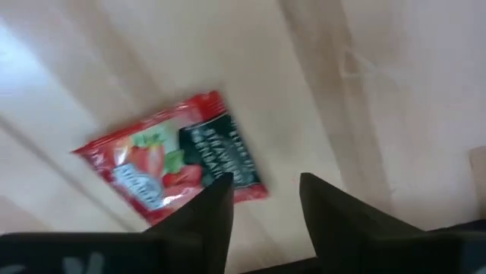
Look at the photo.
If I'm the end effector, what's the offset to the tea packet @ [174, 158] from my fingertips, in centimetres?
4 centimetres left, 0 centimetres up and 1 centimetre forward, gripper frame.

